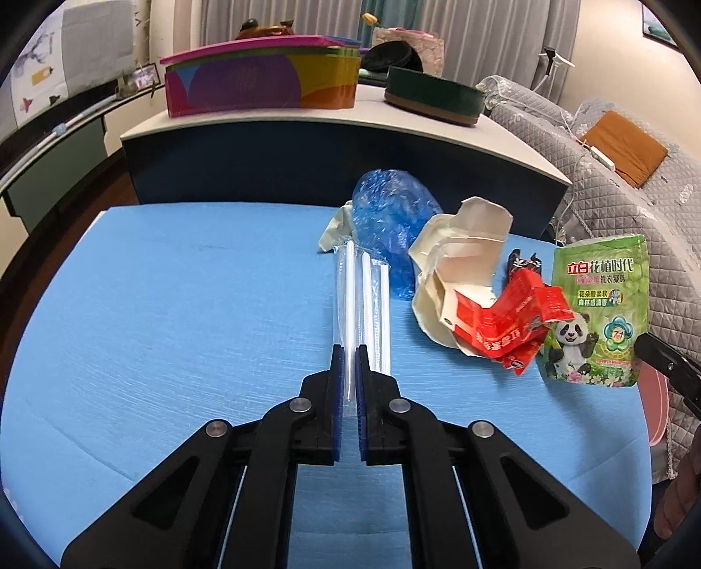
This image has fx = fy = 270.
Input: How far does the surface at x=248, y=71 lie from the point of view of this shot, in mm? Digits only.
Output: 203
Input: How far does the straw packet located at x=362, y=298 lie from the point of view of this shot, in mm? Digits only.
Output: 143
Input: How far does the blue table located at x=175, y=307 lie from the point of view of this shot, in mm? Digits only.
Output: 184
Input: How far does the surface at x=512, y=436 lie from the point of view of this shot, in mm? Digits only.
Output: 145
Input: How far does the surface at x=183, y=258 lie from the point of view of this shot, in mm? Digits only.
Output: 218
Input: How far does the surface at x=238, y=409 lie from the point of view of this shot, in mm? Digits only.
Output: 144
